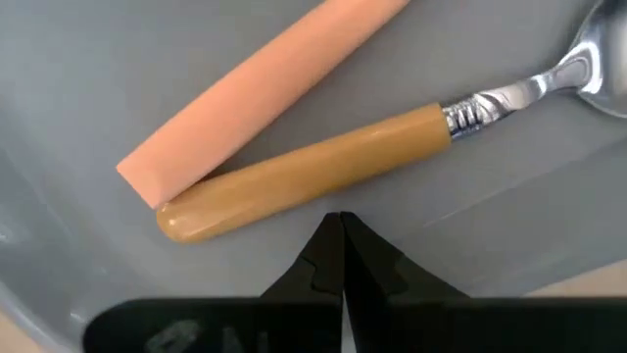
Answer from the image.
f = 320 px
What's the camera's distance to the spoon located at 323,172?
3.7in.

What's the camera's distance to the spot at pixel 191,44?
3.6in.

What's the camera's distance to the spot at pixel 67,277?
4.7in.

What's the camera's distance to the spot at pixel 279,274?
4.5in.

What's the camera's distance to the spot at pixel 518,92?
3.5in.

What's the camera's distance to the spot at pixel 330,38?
3.3in.

